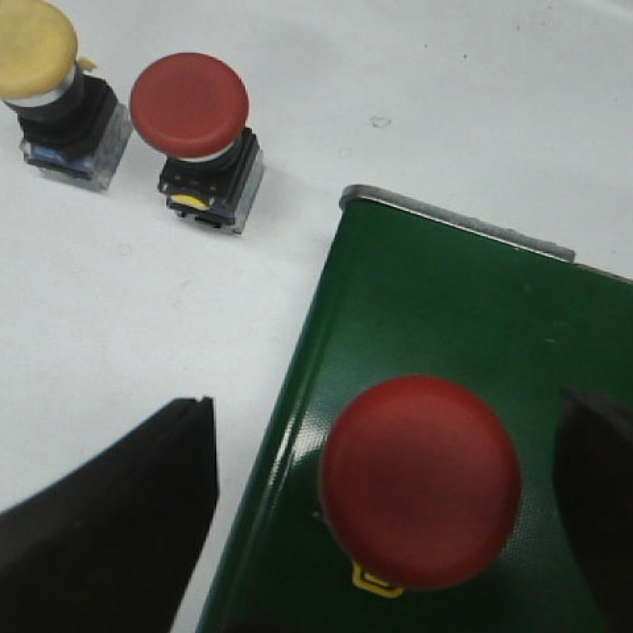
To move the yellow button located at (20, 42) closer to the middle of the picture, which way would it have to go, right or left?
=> right
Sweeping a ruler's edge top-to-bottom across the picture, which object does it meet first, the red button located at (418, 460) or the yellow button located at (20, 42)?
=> the yellow button
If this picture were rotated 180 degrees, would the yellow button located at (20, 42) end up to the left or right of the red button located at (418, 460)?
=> right
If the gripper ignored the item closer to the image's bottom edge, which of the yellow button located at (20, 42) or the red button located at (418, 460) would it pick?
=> the yellow button
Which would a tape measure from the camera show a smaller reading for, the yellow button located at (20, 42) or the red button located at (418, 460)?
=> the red button
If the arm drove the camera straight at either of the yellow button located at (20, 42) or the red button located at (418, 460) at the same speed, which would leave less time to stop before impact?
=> the red button
